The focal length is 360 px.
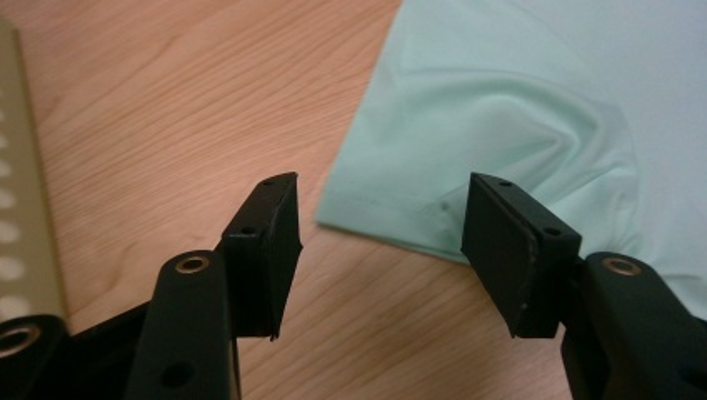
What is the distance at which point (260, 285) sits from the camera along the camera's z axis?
7.6 cm

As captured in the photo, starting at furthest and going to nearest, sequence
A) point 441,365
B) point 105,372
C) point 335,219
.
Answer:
point 335,219, point 441,365, point 105,372

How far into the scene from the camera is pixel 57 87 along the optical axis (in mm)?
181

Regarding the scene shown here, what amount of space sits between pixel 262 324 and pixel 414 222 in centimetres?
6.8

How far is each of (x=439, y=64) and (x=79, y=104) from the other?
0.17 meters

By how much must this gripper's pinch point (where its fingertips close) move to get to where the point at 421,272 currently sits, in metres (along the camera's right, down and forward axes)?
(0.013, 0.023, 0.012)

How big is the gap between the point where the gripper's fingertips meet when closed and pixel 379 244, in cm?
2.2

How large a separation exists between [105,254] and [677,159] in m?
0.21

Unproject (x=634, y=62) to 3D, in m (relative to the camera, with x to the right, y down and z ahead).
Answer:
(0.109, -0.053, 0.139)

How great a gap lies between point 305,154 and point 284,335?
6.9cm

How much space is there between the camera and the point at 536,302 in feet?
0.23

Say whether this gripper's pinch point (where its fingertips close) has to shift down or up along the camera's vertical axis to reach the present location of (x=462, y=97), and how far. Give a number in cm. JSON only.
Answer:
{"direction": "up", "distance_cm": 4.3}

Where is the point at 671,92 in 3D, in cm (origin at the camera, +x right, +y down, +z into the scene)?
(11.7, -4.0, 13.2)

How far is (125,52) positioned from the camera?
18.2 centimetres

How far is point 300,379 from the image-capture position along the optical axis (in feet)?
0.38

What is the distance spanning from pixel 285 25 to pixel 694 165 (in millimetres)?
172

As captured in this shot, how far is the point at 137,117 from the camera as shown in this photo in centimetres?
16.6

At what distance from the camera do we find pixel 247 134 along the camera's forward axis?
6.06 inches

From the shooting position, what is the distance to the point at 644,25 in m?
0.14

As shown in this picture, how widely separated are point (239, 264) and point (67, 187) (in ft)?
0.44

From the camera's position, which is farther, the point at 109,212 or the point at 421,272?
the point at 109,212

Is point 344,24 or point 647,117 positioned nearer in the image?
point 647,117

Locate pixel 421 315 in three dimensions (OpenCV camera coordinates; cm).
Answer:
(2.2, 3.8, 11.8)

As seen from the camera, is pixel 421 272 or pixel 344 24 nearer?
pixel 421 272

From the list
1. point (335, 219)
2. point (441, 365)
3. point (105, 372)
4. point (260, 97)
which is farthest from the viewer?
point (260, 97)

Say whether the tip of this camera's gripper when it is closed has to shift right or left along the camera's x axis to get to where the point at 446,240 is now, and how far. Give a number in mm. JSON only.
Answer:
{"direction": "right", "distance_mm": 22}

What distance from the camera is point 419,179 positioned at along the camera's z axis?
5.30 inches
